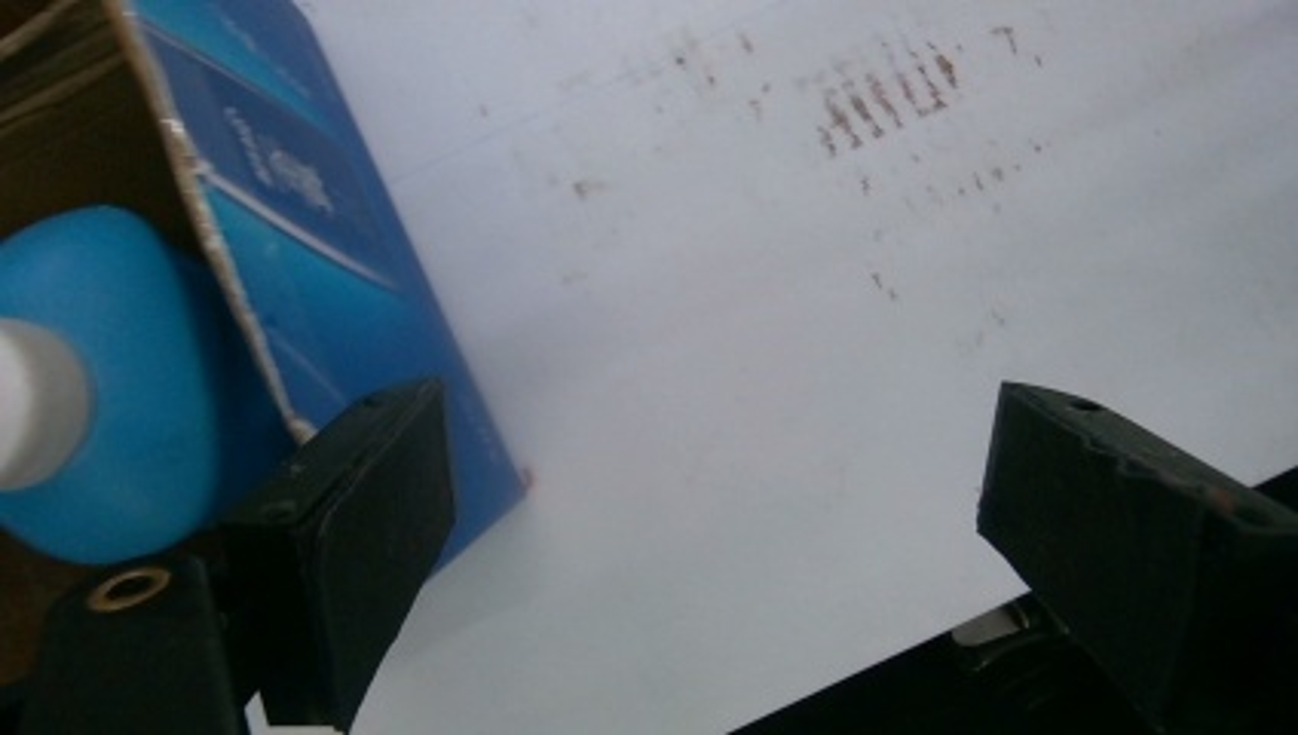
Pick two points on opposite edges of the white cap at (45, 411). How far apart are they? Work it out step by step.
Physical span ≈ 2.9 cm
Endpoints: (45, 329), (45, 479)
Apparent span = 479 − 329 = 150 px
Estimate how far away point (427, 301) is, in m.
0.286
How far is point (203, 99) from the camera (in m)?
0.161
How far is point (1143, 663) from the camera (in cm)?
6.7
